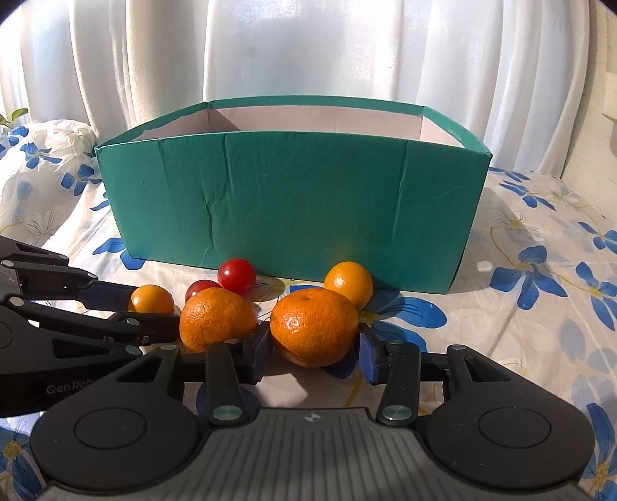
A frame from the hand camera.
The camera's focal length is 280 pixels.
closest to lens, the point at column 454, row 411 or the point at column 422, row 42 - The point at column 454, row 411.
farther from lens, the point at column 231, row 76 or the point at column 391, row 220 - The point at column 231, row 76.
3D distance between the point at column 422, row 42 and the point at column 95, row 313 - 20.8 in.
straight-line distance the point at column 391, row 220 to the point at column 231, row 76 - 14.5 in.
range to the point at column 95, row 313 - 6.7 in.
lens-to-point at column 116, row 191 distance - 7.2 in.
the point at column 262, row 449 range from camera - 1.8 in.
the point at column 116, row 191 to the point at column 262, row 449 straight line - 8.6 in.
